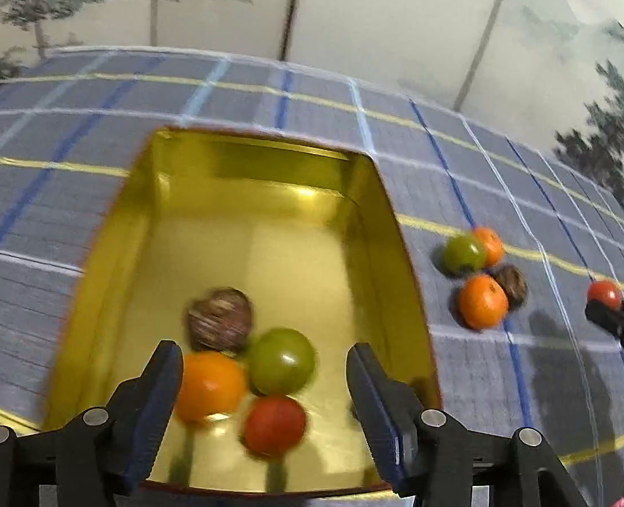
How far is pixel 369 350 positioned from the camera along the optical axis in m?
0.106

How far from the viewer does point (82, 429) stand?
0.060 m

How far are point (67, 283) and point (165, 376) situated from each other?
150mm

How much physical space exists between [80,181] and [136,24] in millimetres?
971

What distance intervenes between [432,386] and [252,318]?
0.329ft

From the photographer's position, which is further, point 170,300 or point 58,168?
point 58,168

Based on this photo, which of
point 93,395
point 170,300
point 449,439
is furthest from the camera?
point 170,300

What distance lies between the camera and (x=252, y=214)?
261 millimetres

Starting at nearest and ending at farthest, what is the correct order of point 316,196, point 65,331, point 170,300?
point 65,331, point 170,300, point 316,196

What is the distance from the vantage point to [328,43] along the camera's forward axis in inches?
29.86

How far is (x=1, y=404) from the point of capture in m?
0.122

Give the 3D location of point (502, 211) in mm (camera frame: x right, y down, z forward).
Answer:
(228, -49, 371)

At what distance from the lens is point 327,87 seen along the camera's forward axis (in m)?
0.477

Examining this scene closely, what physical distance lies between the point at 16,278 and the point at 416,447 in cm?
24.5

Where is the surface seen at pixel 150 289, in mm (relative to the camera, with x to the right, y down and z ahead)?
(-99, 22, 198)

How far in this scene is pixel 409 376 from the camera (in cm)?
17.7

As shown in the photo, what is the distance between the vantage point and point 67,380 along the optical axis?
121 mm

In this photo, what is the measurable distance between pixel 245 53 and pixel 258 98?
54.6cm

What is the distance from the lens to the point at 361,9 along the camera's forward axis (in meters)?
0.687

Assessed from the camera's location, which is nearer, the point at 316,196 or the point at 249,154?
the point at 249,154

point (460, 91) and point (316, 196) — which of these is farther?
point (460, 91)

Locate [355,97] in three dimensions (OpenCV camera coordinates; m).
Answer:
(0.069, -0.228, 0.477)

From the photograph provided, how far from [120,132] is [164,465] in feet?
1.003
